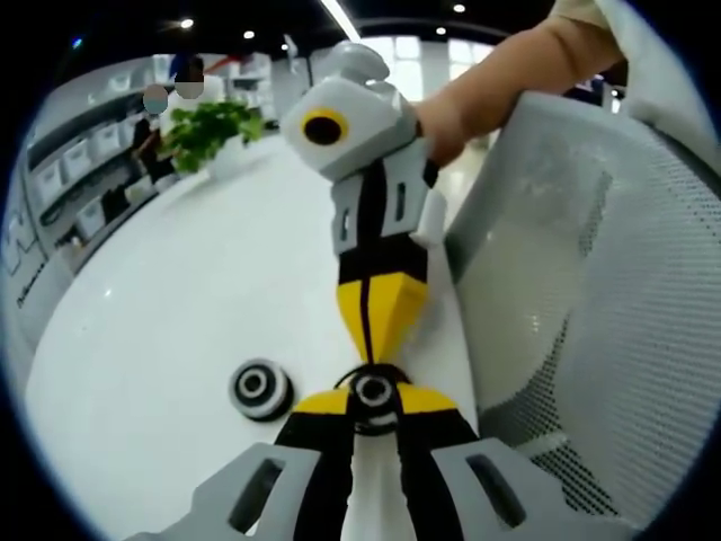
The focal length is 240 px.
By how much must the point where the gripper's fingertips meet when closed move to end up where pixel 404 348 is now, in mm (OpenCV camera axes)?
(22, -8, 49)

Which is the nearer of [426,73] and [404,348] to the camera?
[404,348]

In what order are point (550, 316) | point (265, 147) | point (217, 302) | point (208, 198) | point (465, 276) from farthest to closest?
point (265, 147), point (208, 198), point (465, 276), point (217, 302), point (550, 316)

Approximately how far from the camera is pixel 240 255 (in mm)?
272

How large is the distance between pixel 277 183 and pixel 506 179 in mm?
450

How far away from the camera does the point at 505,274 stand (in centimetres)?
19.4

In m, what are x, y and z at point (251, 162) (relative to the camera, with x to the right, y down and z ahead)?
(-0.432, -0.423, 0.739)

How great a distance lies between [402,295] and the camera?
0.115 m

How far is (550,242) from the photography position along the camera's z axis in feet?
0.488

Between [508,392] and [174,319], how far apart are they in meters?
0.331

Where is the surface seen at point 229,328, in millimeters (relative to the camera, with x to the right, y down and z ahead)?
(-126, 46, 187)

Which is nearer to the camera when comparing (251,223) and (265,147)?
(251,223)

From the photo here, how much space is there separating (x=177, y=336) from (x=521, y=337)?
12.44 inches

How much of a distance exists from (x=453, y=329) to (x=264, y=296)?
17.0 centimetres

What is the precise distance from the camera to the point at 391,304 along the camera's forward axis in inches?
4.51

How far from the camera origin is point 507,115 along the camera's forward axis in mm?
167

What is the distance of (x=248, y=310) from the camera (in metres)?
0.202

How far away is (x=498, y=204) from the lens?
207 millimetres

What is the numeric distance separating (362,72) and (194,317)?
0.258m

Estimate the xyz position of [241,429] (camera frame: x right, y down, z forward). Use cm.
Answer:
(-8.5, 10.2, 12.0)

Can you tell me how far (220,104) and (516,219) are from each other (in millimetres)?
812

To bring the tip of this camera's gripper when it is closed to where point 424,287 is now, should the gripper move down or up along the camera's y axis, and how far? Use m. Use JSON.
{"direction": "up", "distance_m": 0.053}

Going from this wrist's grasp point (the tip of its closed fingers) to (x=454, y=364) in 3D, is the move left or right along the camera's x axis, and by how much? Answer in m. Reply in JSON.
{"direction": "right", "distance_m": 0.055}

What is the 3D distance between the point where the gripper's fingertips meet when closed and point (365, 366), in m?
0.022

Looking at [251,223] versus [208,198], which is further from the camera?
[208,198]

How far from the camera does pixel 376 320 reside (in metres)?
0.119

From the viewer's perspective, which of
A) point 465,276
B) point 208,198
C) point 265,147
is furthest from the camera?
point 265,147
